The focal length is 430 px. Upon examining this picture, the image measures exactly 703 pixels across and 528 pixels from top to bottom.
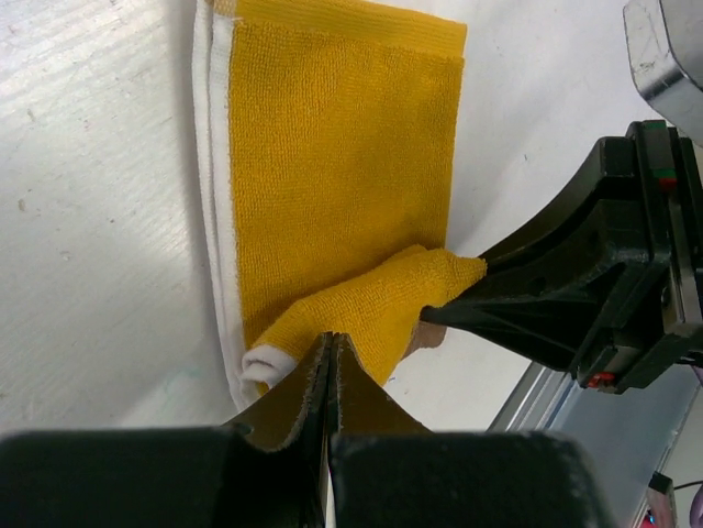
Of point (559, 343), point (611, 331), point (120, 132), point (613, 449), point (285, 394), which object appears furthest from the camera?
point (613, 449)

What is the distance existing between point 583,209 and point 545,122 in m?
0.18

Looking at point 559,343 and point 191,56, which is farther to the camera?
point 559,343

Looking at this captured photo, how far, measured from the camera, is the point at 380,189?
20.4 centimetres

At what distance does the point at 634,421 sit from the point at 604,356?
52.9 centimetres

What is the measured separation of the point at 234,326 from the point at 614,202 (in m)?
0.14

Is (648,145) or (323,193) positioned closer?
(648,145)

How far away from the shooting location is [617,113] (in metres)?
0.39

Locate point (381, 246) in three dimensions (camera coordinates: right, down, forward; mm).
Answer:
(11, -10, 211)

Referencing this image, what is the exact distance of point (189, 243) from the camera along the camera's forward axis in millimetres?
163

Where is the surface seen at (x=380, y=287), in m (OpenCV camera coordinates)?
(0.009, 0.008, 0.173)

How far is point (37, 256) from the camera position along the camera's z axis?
13.3 centimetres

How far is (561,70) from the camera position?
31.1 cm

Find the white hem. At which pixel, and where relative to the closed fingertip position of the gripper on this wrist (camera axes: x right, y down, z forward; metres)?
(264, 363), offset (-0.025, 0.009, 0.003)

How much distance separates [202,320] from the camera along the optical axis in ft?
0.56

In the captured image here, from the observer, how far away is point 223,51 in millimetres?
142

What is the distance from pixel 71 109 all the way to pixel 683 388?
929mm

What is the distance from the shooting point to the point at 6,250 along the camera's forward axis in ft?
0.42
